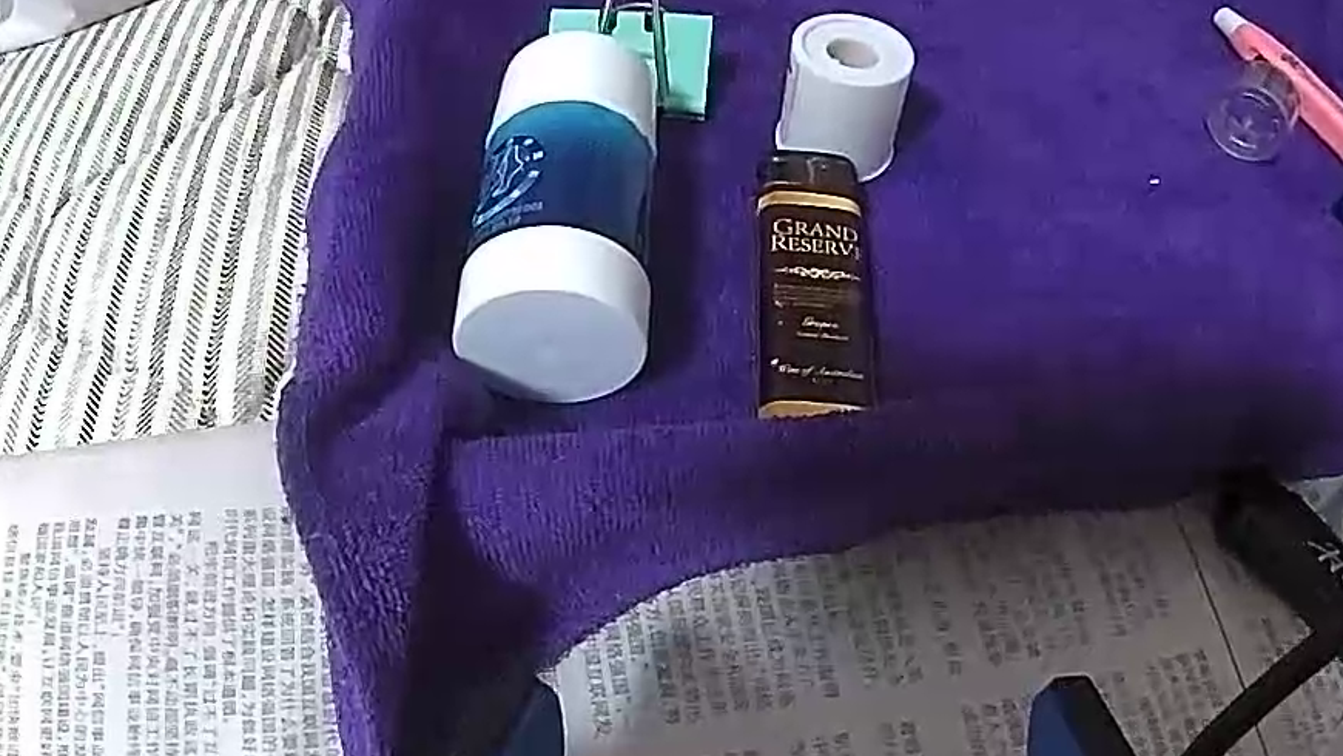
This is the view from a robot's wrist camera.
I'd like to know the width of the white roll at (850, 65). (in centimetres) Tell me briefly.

roughly 2.7 centimetres

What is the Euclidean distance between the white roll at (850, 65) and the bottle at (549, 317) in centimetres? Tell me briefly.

Best guess: 10.4 centimetres.

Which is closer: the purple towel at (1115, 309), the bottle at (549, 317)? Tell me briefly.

The bottle.

